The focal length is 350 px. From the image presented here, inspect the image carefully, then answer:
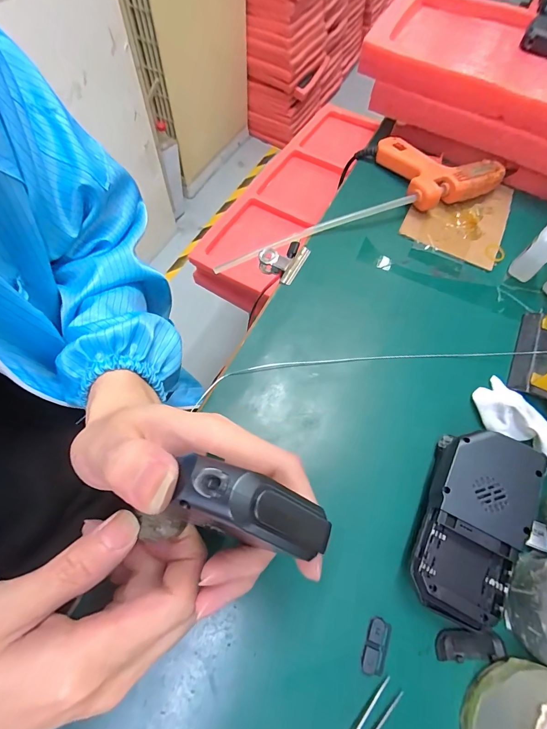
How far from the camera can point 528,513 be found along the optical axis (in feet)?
0.697

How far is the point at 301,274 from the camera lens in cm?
35.1

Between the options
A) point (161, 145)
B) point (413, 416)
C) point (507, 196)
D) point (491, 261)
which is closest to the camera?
point (413, 416)

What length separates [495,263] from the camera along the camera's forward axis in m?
0.358

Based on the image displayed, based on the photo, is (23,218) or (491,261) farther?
(491,261)

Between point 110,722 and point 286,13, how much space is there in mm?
1777

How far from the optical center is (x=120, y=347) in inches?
9.51

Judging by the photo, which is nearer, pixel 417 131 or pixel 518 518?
pixel 518 518

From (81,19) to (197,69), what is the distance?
0.707m

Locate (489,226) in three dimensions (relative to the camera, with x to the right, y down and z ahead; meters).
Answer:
(0.234, -0.149, 0.375)

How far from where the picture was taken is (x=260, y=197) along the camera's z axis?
72.3 centimetres

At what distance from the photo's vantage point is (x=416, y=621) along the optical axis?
21.8 cm

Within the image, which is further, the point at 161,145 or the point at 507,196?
the point at 161,145

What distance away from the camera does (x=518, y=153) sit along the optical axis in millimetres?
384

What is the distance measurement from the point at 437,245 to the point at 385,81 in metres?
0.195

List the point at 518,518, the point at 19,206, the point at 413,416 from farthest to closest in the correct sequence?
the point at 413,416 → the point at 19,206 → the point at 518,518

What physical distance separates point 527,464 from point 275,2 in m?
1.668

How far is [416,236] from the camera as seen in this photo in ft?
1.214

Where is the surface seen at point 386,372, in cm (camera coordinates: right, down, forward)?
(9.9, 0.8, 30.2)

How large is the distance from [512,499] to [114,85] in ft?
3.715

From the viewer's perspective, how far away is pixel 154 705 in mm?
196

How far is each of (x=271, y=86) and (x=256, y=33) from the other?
0.557 feet

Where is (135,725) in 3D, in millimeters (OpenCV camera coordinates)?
(-77, 202, 192)
